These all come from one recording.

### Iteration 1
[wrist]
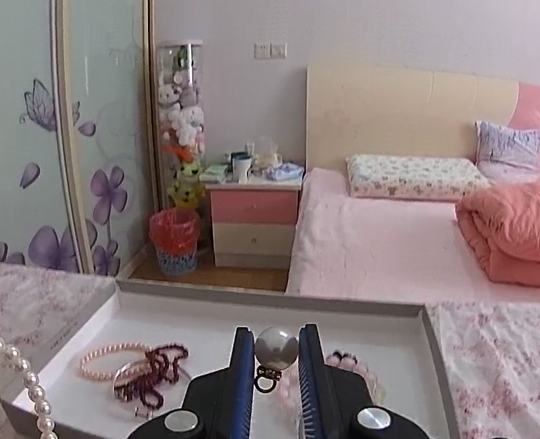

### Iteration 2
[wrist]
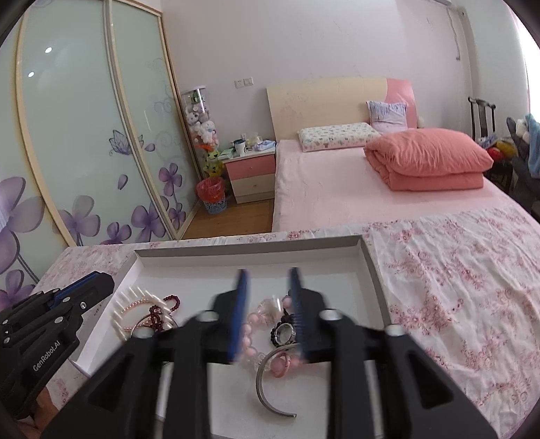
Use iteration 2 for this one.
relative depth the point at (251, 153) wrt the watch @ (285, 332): 1.6 meters
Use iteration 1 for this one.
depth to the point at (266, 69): 2.2 meters
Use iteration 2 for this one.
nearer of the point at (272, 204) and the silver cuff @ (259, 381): The silver cuff @ (259, 381)
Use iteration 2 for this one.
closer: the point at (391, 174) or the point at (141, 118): The point at (391, 174)
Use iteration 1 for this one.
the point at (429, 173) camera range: 1.8 meters
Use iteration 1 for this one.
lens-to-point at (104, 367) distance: 0.3 meters
